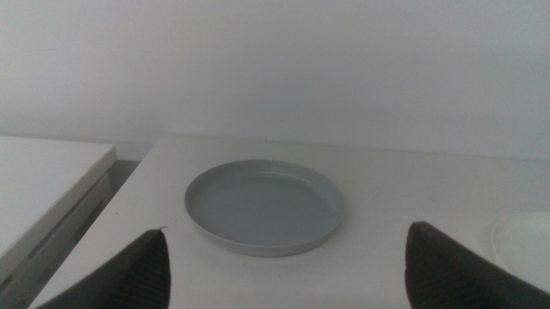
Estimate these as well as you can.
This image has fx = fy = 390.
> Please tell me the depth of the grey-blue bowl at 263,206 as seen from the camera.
It's about 18.2 inches away.
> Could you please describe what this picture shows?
A shallow round grey dish sits on a pale table in front of a plain wall, with part of a round white item at the right edge, a white flat-topped object at the left, and two dark gripper fingers at the bottom.
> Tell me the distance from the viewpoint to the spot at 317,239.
About 15.4 inches from the camera.
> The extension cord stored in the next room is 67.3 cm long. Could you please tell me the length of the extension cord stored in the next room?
The extension cord is 67.3 cm long.
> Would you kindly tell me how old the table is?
Can't tell from the photo.
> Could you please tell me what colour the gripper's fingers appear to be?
The gripper's fingers look black.
